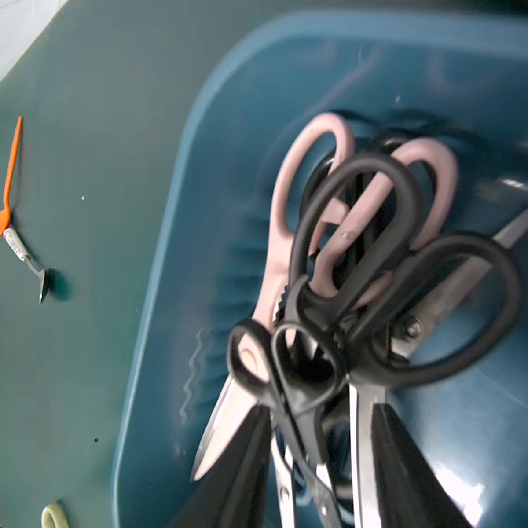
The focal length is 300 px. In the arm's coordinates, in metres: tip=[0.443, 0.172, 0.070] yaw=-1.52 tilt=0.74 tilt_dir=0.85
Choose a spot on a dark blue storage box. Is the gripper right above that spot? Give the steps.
Dark blue storage box: pixel (164, 273)
Where the gripper would land: (345, 399)
Error right in the image ≈ -0.070 m
Error up in the image ≈ 0.046 m
Image right, in the arm's axes = (cos(yaw), sin(yaw)) = (cos(-1.52), sin(-1.52)) = (0.051, -0.999)
Image up, in the arm's axes = (-sin(yaw), cos(yaw)) = (0.999, 0.051)
Move = error right · image right + error up · image up = -0.070 · (0.051, -0.999) + 0.046 · (0.999, 0.051) = (0.042, 0.072) m
Target = tip + move = (0.443, 0.172) + (0.042, 0.072) = (0.485, 0.244) m
Distance to move = √(0.042² + 0.072²) = 0.083 m
Lined up (within 0.02 m)? 0.083 ≥ 0.02, so no
